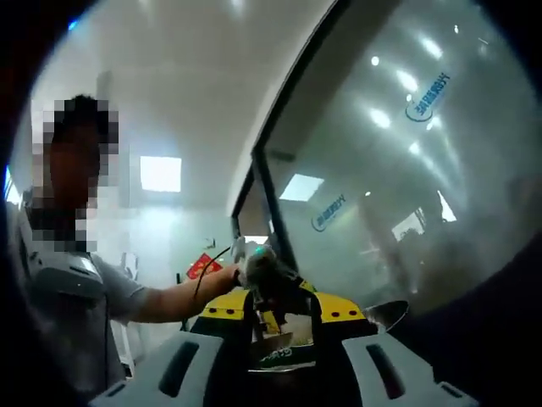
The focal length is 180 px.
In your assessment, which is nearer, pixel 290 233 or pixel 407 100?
pixel 407 100

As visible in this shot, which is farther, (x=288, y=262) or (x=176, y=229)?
(x=176, y=229)

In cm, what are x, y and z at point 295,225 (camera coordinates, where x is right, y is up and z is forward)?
(8.9, -9.9, 103.0)

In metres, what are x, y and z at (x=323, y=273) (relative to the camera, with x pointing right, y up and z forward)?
(0.207, -0.313, 0.800)

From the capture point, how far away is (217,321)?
68 millimetres

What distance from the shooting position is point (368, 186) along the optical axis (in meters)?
0.60

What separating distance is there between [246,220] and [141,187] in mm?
1323

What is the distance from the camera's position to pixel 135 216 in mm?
1692

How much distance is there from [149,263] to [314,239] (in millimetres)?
1779

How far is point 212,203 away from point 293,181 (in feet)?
4.49

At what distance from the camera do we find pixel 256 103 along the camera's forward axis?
121.6 cm

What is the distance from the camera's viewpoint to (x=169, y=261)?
1623 millimetres

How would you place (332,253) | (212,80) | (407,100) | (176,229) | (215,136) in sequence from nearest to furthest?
(407,100), (332,253), (212,80), (215,136), (176,229)

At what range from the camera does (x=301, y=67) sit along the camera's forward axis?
0.96 meters

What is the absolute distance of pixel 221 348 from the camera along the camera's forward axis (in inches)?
1.93

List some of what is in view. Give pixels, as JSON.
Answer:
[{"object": "glass wall", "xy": [406, 170]}]

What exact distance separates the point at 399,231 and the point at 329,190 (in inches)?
14.86

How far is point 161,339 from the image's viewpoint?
3.693ft
